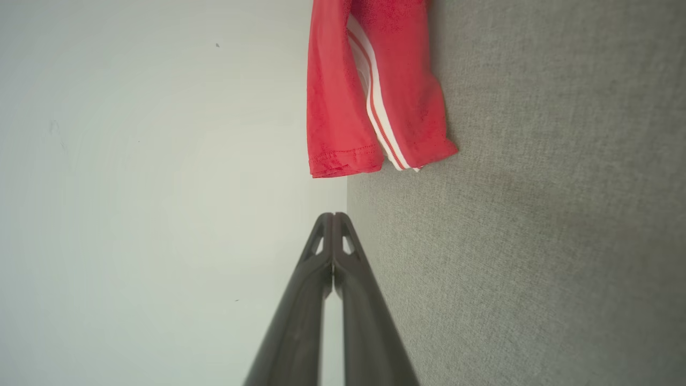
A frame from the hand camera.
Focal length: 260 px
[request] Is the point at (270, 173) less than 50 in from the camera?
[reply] Yes.
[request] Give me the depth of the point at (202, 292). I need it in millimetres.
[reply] 583 mm.
